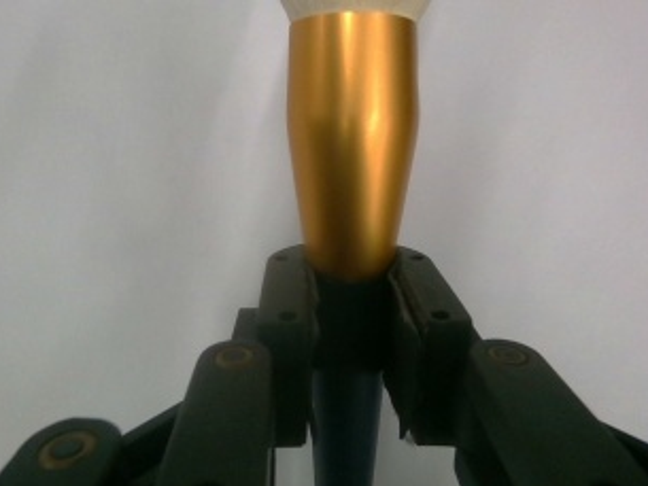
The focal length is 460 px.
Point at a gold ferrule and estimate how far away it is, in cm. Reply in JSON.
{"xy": [353, 47], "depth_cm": 7.1}
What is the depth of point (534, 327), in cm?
15.9
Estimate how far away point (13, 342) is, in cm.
13.2
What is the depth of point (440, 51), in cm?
16.0
